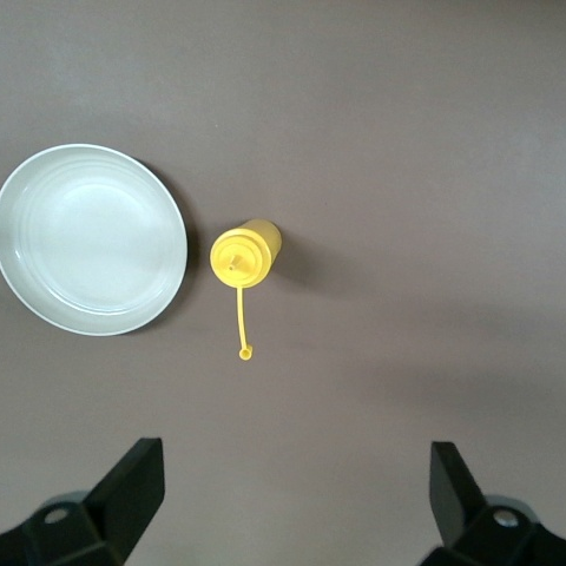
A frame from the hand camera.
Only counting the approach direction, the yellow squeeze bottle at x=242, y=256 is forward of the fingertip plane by 19.3 centimeters.
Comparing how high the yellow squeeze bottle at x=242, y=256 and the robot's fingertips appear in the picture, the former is higher.
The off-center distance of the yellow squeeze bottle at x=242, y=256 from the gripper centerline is 5.5 centimeters left.
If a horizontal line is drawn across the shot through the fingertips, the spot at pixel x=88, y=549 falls below it.
